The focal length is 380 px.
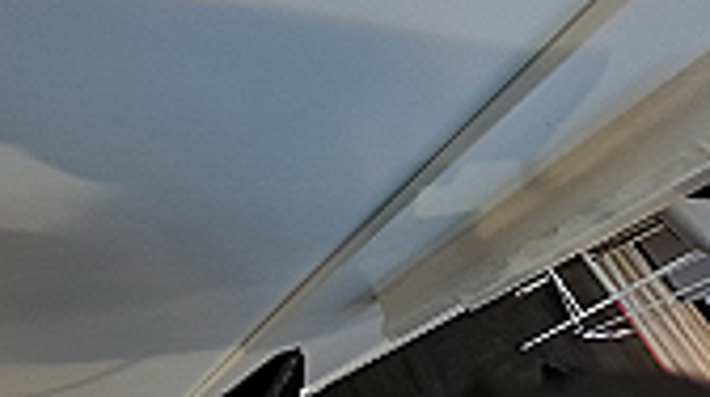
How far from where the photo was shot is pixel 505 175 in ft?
0.51

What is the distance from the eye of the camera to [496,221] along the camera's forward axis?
0.593 ft

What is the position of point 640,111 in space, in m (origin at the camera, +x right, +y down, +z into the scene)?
(0.107, -0.036, 0.138)

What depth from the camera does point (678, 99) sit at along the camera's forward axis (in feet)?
0.43

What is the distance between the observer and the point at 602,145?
0.482 ft

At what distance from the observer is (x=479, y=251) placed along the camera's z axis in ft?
0.61

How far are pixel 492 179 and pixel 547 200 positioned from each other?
0.03 metres

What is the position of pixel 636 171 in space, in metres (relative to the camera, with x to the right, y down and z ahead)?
(0.104, -0.014, 0.136)

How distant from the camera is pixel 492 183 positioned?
0.16 meters

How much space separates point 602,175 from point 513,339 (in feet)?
5.74

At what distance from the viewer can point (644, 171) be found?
0.13 metres

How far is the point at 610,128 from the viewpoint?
0.14m

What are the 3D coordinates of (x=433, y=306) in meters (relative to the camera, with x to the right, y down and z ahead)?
(0.045, 0.053, 0.207)

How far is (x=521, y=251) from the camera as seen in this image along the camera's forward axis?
16.8 cm
